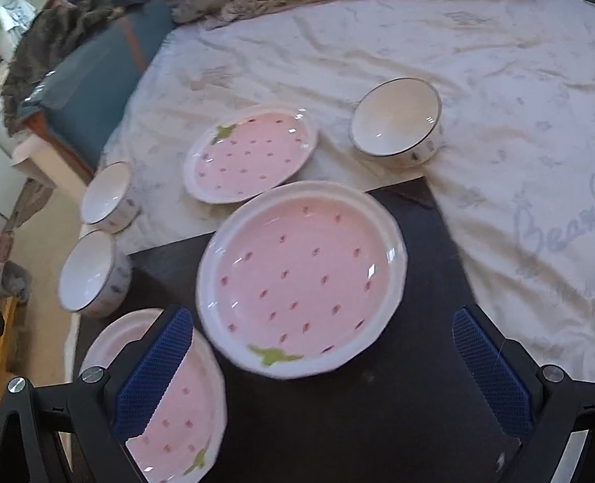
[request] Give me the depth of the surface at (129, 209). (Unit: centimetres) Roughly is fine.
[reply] 42 cm
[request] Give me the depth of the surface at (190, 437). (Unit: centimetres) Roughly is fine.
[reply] 25 cm
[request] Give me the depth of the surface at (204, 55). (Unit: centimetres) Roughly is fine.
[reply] 72 cm
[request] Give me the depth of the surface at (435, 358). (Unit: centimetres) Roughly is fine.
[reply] 23 cm
